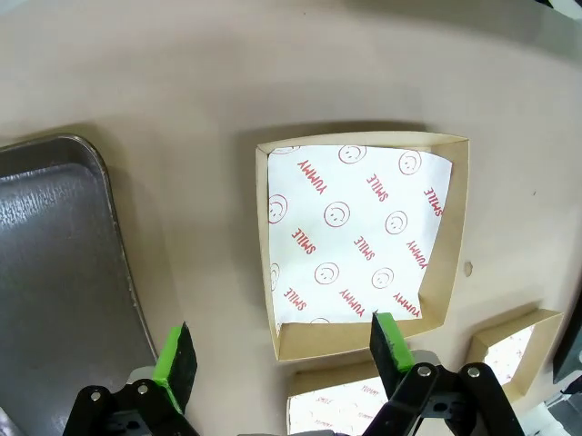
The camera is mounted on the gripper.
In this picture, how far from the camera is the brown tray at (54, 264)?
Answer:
Estimated at 0.196m.
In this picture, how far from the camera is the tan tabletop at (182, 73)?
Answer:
Estimated at 0.176m.
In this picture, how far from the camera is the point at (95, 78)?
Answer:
Estimated at 0.167m.
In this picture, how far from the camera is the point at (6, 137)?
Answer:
Estimated at 0.164m.
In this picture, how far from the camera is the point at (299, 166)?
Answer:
Estimated at 0.201m.
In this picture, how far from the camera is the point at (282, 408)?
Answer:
Estimated at 0.276m.
